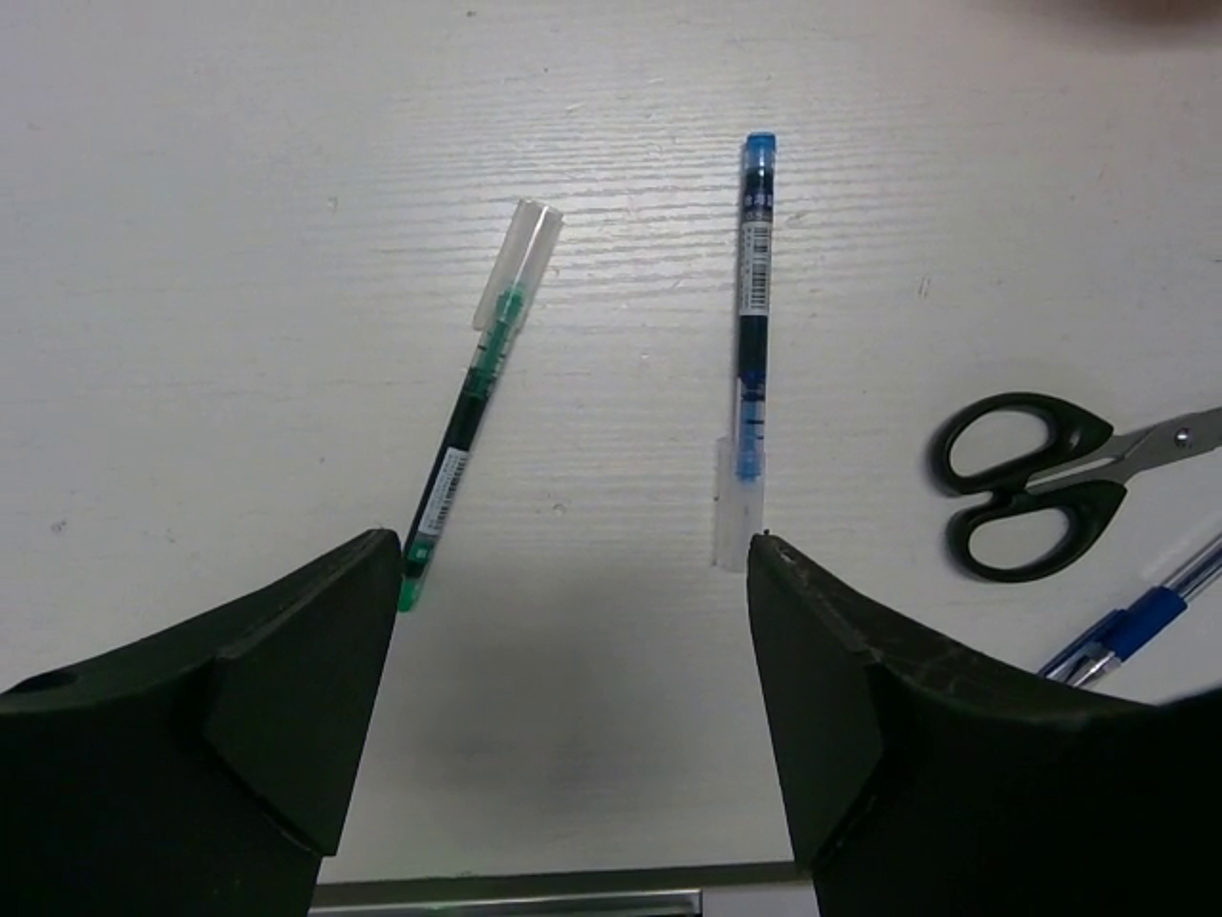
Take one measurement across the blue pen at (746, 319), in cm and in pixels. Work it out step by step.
Physical size ~ 14.3 cm
Opposite edges: (737, 570), (753, 135)
Size in the image = sqrt((753 - 737)**2 + (570 - 135)**2) = 435 px
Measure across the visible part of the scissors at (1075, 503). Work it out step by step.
Physical size ~ 5.3 cm
Opposite edges: (1075, 405), (1075, 560)
Size in the image = 560 - 405 = 155 px
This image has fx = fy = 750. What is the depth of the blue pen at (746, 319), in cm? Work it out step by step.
Distance from the camera = focal length * physical size / size in the image = 750 * 14.3 / 435 = 24.7 cm
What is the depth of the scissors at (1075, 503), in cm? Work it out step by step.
Distance from the camera = focal length * physical size / size in the image = 750 * 5.3 / 155 = 25.6 cm
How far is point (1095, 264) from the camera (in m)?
0.250
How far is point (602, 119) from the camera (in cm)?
24.3
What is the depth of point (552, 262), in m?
0.247
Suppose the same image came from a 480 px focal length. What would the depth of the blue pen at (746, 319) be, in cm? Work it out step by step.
Distance from the camera = focal length * physical size / size in the image = 480 * 14.3 / 435 = 15.8 cm
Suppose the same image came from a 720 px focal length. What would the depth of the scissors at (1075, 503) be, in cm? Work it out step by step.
Distance from the camera = focal length * physical size / size in the image = 720 * 5.3 / 155 = 24.6 cm
